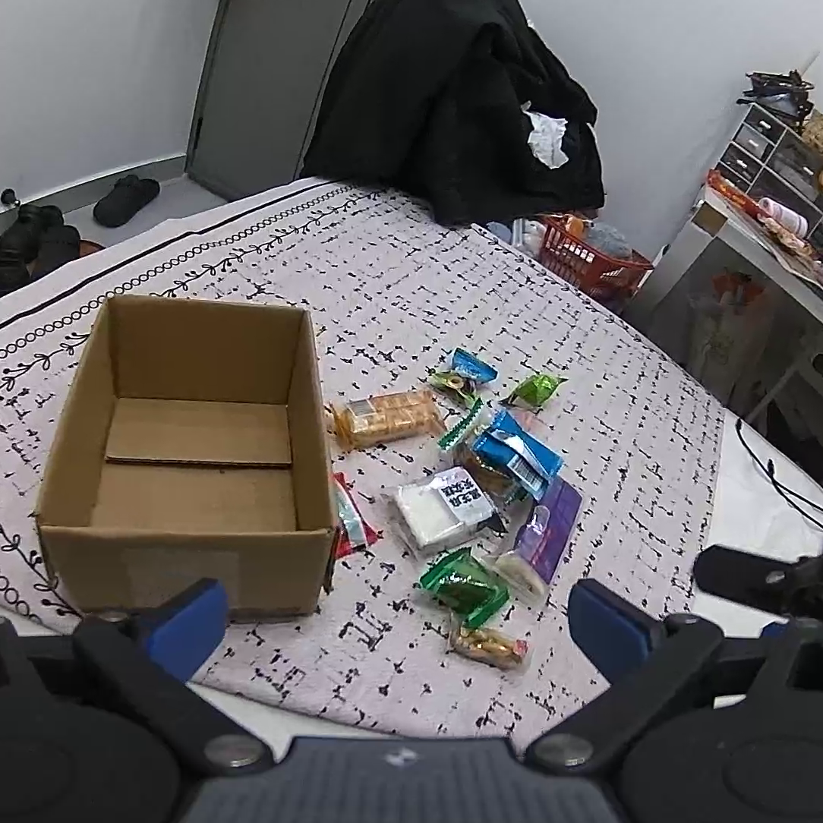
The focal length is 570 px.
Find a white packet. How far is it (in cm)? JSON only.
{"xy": [443, 506], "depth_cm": 40.0}
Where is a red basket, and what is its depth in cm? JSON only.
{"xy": [590, 254], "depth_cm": 74.0}
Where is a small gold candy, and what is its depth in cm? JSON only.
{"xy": [487, 647], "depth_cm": 34.5}
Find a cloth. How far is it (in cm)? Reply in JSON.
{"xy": [482, 308], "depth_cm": 64.4}
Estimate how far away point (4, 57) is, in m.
0.799
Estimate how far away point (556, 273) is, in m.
0.792
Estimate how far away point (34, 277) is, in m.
1.037
